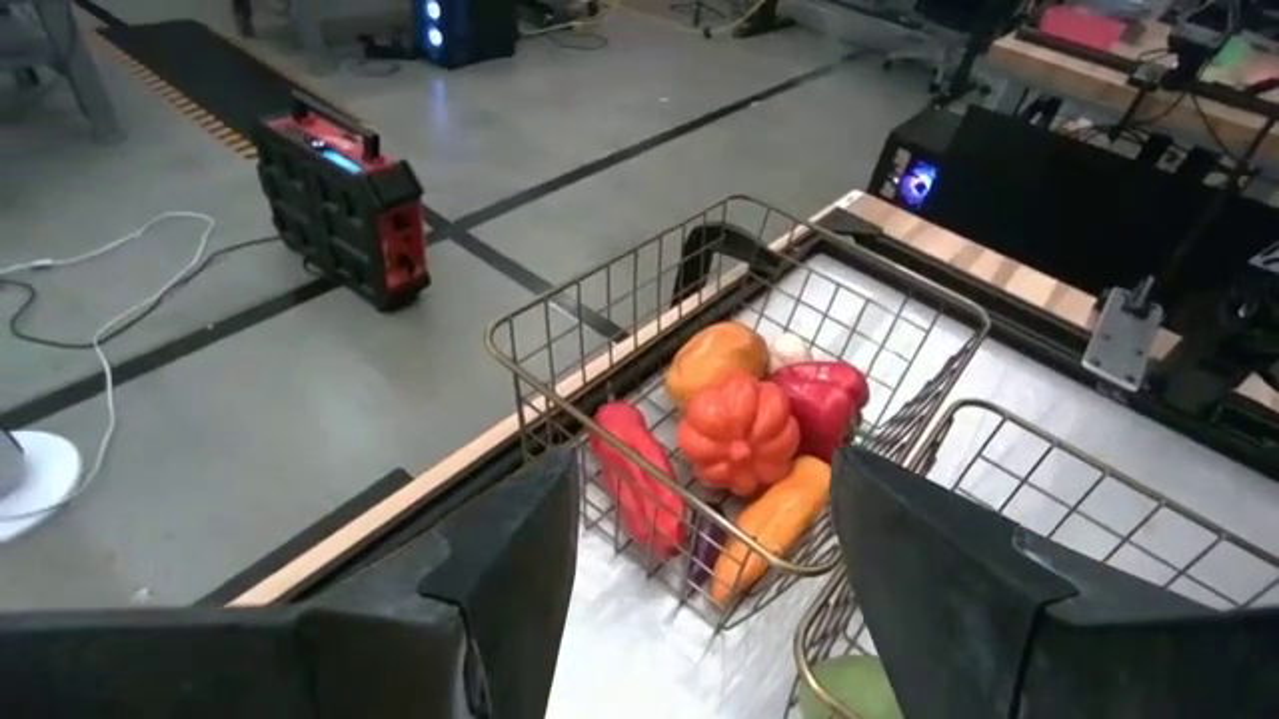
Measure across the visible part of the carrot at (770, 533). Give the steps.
Actual size ≈ 3.7 cm
Opposite edges: (745, 507), (788, 551)
Size in pixels = √((788 - 745)² + (551 - 507)²) = 62 px
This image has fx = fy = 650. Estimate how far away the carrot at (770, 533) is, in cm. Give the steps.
Distance = focal length · actual size / size in pixels = 650 · 3.7 / 62 = 38.8 cm
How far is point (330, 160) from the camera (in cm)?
157.9
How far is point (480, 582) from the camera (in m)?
0.063
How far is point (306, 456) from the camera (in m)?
1.422
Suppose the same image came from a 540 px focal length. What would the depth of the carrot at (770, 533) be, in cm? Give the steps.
Distance = focal length · actual size / size in pixels = 540 · 3.7 / 62 = 32.2 cm
